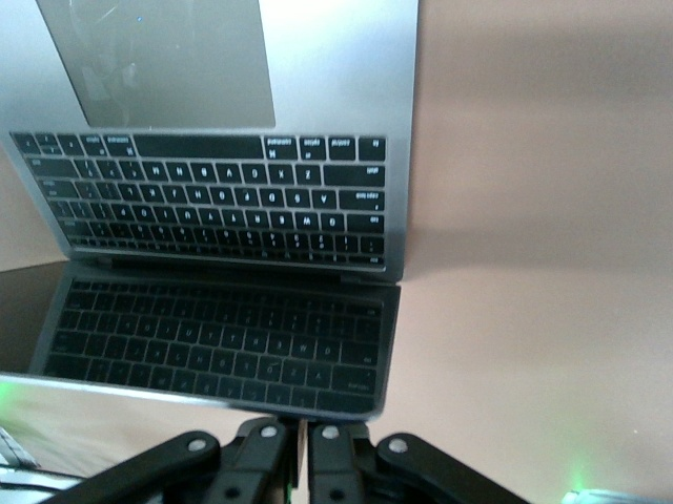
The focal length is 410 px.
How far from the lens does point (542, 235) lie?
28.1 cm

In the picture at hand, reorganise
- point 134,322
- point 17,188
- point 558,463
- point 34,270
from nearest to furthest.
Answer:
point 134,322
point 17,188
point 34,270
point 558,463

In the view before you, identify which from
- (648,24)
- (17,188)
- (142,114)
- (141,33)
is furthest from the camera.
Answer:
(17,188)

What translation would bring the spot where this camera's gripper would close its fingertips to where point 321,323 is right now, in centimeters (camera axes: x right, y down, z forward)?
(-0.2, -0.9, 13.1)

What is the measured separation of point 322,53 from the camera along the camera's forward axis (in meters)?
0.228

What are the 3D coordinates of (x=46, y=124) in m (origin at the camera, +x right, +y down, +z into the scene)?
(-0.209, -0.093, 0.289)

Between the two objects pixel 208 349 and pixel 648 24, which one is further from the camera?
pixel 208 349

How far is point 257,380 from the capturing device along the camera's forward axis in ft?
0.849

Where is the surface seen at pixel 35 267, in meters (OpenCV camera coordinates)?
(-0.285, 0.013, 0.378)

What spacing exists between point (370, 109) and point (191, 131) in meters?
0.121

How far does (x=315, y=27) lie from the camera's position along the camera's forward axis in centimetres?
22.1

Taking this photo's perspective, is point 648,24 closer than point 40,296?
Yes

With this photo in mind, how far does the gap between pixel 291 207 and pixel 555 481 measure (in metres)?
0.441

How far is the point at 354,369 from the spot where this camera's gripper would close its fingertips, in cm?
10.2

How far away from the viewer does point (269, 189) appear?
286 mm

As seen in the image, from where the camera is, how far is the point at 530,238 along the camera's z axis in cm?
28.4

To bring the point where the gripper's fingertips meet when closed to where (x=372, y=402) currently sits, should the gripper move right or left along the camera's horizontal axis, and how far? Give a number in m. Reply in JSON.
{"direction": "right", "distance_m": 0.031}

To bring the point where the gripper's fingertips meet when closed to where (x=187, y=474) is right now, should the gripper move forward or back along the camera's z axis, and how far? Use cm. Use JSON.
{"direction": "back", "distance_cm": 6.2}

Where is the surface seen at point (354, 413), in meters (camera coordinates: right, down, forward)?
(0.009, 0.093, 0.236)

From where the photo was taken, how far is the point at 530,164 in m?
0.253

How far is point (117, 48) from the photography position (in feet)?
0.811

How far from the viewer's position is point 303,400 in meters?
0.246

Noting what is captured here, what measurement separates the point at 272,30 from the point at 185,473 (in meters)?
0.218

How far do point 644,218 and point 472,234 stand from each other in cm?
10.7

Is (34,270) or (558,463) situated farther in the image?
(558,463)

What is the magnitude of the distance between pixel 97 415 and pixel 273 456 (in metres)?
0.577

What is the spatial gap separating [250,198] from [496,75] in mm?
177
